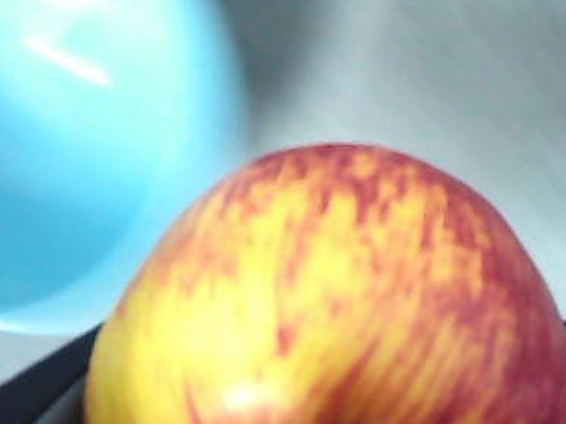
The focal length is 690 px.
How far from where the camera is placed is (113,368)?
0.087m

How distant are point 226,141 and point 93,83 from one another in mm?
44

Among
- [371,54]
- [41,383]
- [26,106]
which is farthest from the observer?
[26,106]

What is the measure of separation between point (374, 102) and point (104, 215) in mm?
92

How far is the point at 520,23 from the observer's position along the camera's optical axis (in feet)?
0.626

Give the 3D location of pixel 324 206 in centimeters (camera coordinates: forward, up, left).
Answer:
(8.3, 0.1, -0.5)

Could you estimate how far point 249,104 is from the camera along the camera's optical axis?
0.700 feet

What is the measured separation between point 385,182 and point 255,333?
26 mm

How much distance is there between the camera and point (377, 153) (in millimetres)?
93

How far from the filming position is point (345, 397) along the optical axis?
7.3 centimetres

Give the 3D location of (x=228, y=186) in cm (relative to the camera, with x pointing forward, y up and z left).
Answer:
(9.2, 0.3, 0.7)

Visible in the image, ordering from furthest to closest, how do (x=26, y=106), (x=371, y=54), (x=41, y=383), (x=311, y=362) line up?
(x=26, y=106) > (x=371, y=54) > (x=41, y=383) > (x=311, y=362)

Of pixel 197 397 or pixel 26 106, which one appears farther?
pixel 26 106

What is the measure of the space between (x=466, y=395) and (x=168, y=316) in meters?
0.035

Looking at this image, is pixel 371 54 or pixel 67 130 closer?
pixel 371 54

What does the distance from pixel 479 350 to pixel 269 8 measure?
0.494 ft

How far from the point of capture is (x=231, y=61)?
210 millimetres

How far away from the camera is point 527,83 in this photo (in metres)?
0.195

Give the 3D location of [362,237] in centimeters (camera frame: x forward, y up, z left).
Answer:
(8.0, -0.3, -0.9)

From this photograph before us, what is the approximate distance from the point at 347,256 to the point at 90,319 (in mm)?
143

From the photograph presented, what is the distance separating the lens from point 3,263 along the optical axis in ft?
0.669

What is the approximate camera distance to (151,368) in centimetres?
8.1

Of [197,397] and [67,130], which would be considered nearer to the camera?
[197,397]
